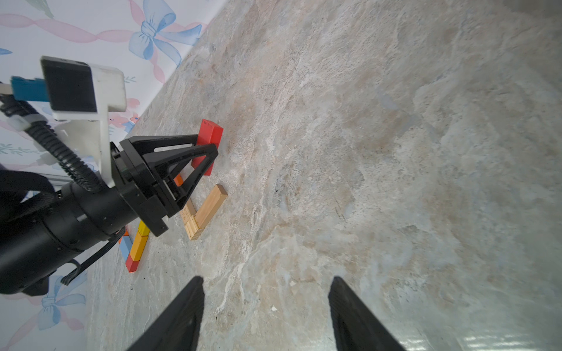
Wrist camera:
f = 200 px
Q: The red end block located at (x=209, y=135) is on the left or the right of the end effector? Return JSON.
A: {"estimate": "left"}
Q: Along the line the hand is pointing, how far ahead of the fingertips does the red end block located at (x=209, y=135) lie, in m? Return JSON.
A: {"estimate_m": 0.171}
